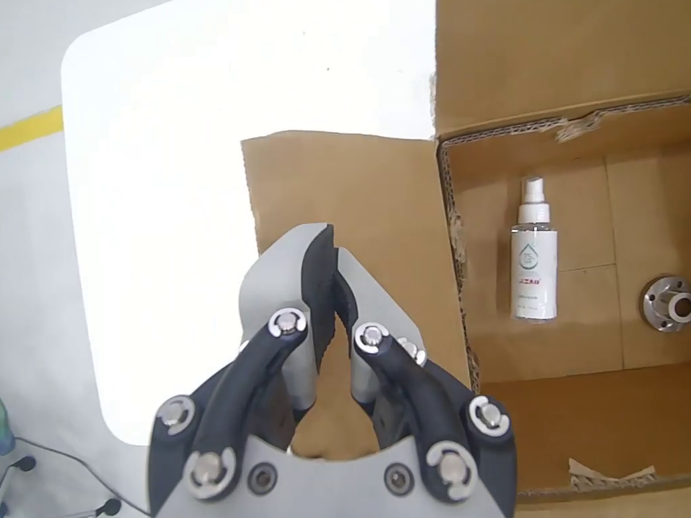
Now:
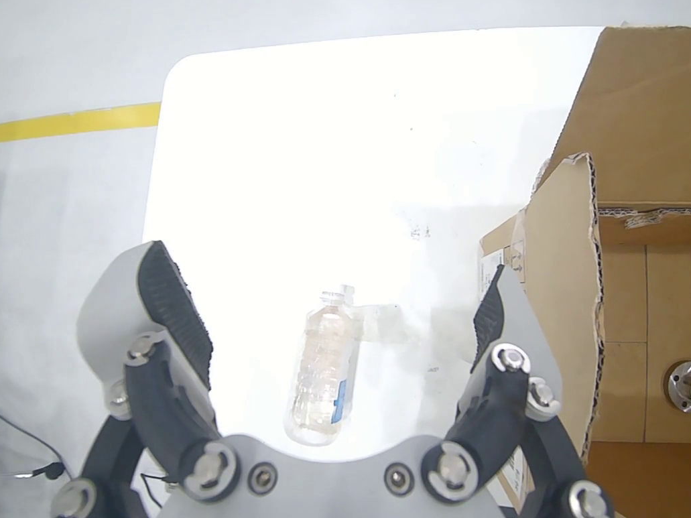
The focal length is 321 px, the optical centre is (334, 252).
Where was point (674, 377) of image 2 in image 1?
[650, 297]
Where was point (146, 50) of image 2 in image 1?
[69, 39]
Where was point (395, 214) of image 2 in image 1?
hidden
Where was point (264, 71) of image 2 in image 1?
[158, 35]
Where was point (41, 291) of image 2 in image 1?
[29, 311]
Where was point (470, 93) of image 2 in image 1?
[387, 14]
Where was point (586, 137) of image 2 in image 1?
[468, 33]
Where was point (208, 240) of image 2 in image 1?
[140, 235]
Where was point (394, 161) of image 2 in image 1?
[315, 111]
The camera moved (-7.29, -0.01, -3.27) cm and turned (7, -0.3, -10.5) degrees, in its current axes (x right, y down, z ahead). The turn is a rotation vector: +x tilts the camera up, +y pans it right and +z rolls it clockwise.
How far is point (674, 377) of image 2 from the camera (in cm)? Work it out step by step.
Same point in image 1: (650, 297)
Lens distortion: too large to triangulate
Depth by eye ≈ 32.2 cm
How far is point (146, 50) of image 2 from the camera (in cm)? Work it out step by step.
Same point in image 1: (69, 39)
Lens distortion: too large to triangulate
Depth by eye ≈ 127.6 cm
